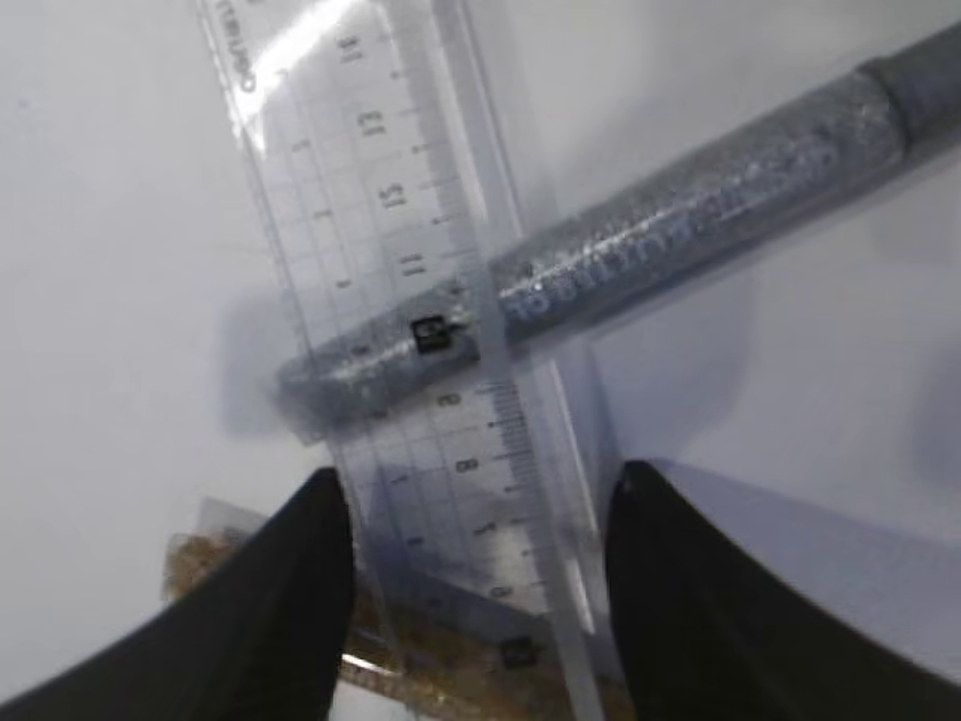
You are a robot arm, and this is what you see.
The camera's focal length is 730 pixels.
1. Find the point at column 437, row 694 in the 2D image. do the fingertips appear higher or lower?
higher
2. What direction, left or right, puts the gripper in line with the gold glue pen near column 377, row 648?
left
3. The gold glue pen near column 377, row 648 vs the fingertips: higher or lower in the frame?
lower
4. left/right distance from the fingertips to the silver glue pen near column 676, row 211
2.7 cm right
